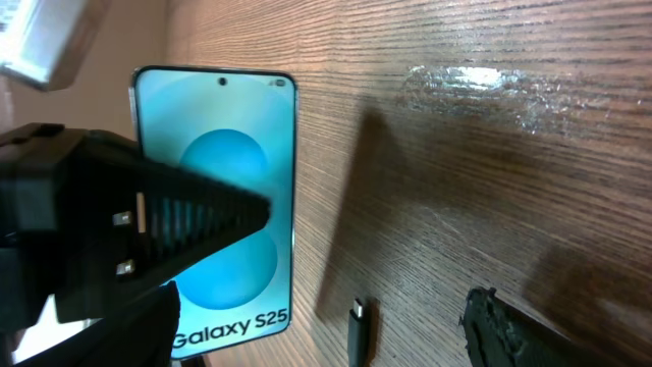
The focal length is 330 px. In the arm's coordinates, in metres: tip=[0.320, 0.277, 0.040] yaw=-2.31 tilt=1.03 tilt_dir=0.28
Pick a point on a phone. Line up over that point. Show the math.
Phone: at (216, 113)
Spot straight below the gripper: (437, 278)
Gap right in the image ≈ -0.057 m
Gap up in the image ≈ 0.064 m
Image right, in the arm's axes = (cos(yaw), sin(yaw)) = (cos(-2.31), sin(-2.31)) = (-0.674, -0.739)
Image up, in the arm's axes = (-sin(yaw), cos(yaw)) = (0.739, -0.674)
Move = gap right * image right + gap up * image up = -0.057 * (-0.674, -0.739) + 0.064 * (0.739, -0.674) = (0.086, -0.001) m
New position = tip + move = (0.320, 0.277) + (0.086, -0.001) = (0.406, 0.276) m
Distance to move = sqrt(0.086^2 + (-0.001)^2) = 0.086 m
Lined up to begin with (within 0.02 m)? 0.086 >= 0.02, so no
